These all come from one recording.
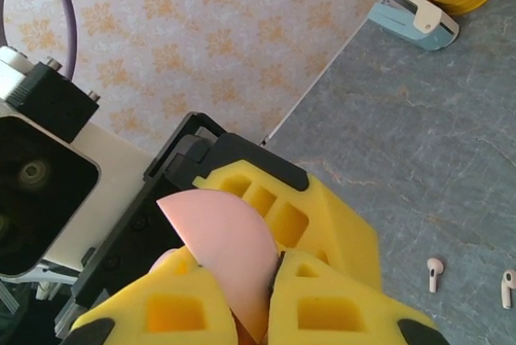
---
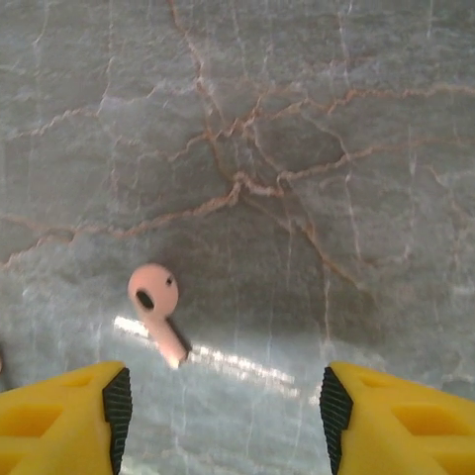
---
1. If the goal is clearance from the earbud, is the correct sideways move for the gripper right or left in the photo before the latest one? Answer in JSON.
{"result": "left"}
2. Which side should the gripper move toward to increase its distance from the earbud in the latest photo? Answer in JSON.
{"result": "right"}
